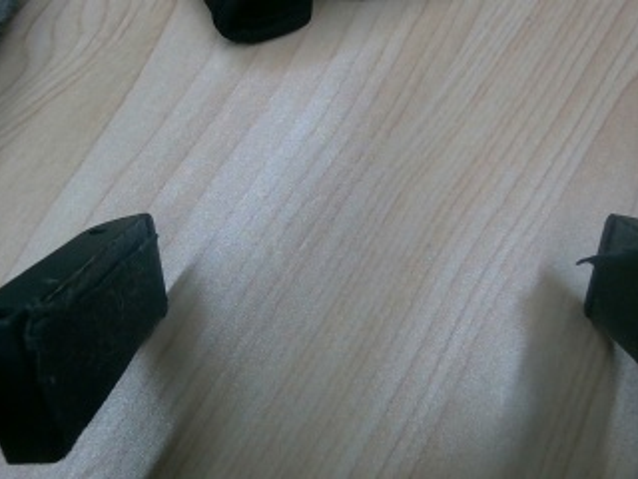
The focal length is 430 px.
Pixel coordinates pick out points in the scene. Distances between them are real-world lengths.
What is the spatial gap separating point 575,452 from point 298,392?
0.06 metres

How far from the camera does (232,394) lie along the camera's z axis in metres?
0.09

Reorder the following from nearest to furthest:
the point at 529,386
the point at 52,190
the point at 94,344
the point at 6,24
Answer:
1. the point at 94,344
2. the point at 529,386
3. the point at 52,190
4. the point at 6,24

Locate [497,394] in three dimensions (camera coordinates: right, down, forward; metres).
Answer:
(0.037, 0.032, 0.087)

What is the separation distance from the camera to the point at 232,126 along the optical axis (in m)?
0.12

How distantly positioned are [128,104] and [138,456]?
8.7cm

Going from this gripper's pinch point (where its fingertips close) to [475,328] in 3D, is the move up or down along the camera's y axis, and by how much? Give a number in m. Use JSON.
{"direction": "down", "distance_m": 0.017}

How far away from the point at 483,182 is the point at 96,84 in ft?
0.35

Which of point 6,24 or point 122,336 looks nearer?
point 122,336

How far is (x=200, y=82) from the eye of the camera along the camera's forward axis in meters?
0.12

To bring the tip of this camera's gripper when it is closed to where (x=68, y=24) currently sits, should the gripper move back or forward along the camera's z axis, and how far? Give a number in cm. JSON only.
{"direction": "forward", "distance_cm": 2.1}

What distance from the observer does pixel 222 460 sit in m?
0.09

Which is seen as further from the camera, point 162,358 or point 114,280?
point 162,358

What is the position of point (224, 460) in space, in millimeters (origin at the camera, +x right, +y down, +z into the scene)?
(-18, 43, 85)

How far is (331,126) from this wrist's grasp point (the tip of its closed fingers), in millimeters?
34

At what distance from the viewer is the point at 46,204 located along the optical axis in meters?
0.11

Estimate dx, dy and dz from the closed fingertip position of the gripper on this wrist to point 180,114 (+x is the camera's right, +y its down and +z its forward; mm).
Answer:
(-53, -35, 6)

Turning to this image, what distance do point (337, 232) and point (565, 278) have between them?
5.3 cm

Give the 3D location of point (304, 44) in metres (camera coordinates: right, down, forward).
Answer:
(-0.004, -0.056, 0.125)

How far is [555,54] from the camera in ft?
0.39

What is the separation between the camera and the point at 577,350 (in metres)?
0.09

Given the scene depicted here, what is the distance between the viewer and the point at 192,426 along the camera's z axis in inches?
3.45

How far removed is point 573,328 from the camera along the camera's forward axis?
0.09 m

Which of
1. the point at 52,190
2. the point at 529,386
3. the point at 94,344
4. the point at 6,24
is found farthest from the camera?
the point at 6,24

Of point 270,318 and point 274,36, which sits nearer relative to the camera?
point 270,318

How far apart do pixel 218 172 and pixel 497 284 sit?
72 mm

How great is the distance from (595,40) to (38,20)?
16.5cm
